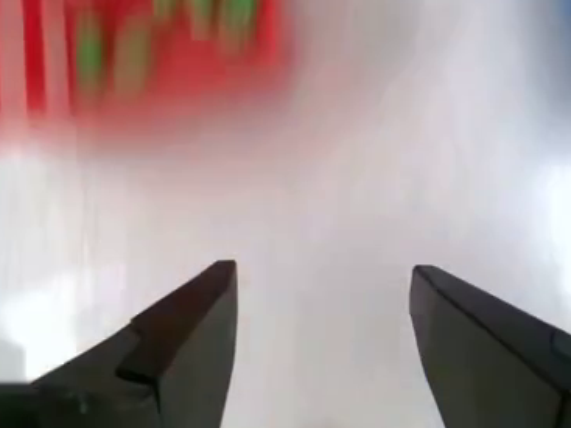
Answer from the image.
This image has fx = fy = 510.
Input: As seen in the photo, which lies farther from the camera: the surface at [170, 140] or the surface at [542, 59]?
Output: surface at [170, 140]
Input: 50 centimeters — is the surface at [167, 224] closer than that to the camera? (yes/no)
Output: yes
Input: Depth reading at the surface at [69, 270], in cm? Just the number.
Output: 27.7
